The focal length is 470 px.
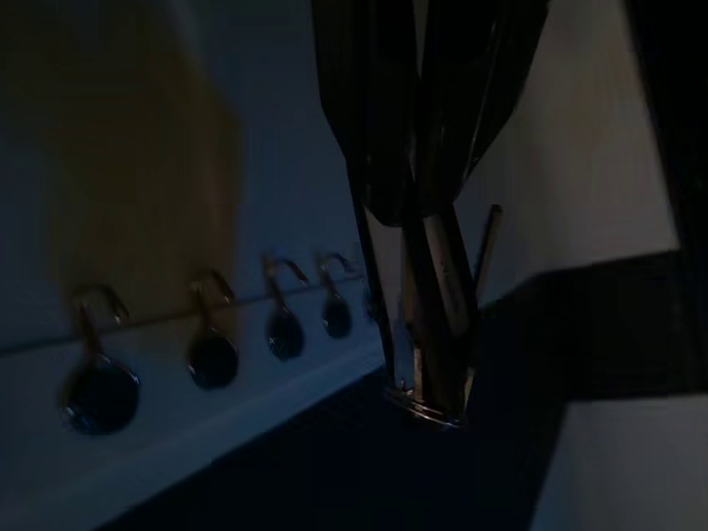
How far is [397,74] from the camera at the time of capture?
2.74 inches

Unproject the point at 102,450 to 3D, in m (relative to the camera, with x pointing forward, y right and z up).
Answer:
(0.162, -0.086, -0.064)

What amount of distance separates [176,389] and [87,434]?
0.119 feet

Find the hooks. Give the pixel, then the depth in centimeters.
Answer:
[210,334], 20.7 centimeters

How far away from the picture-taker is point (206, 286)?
20.8 cm

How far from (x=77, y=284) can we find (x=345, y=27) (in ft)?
0.46

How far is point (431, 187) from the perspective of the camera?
0.09 meters

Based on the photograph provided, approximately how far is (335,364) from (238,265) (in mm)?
90

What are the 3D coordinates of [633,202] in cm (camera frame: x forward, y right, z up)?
(79.6, 48.1, 10.8)

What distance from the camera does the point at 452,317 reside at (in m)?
0.11

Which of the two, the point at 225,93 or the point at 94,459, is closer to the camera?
the point at 94,459

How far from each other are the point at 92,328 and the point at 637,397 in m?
0.90

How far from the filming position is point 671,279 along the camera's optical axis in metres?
0.78

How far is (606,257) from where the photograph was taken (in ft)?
2.65

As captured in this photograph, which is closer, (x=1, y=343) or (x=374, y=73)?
(x=374, y=73)

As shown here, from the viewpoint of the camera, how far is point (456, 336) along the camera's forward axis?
11.1 centimetres

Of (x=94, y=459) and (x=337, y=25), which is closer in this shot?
(x=337, y=25)

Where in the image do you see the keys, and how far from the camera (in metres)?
(431,334), 0.111 metres

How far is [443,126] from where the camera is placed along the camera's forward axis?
0.250 ft
